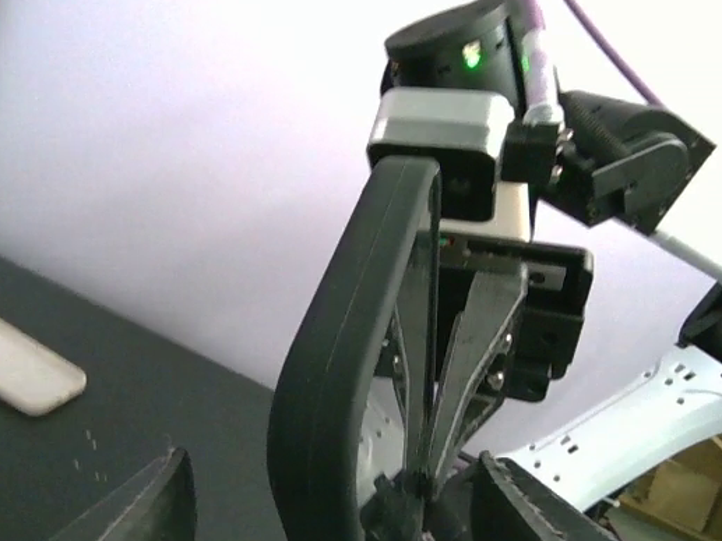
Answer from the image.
> What distance is the surface at [671, 409] from the camera at?
41.6 centimeters.
> depth of the surface at [520, 384]
23.6 centimeters.
> Checking: how far is the surface at [671, 409] from the surface at [534, 339]?
25.4 centimeters.
> How far off is the surface at [433, 42] from whoever took this picture?
24.1 centimeters.
> I need to know: is the surface at [447, 226] over 11 centimeters from the camera?
Yes.
> What's the depth of the surface at [38, 191] in this frame?
74.1 centimeters.
> Measure the surface at [433, 42] to the surface at [38, 191], straight line.
69.3 centimeters.
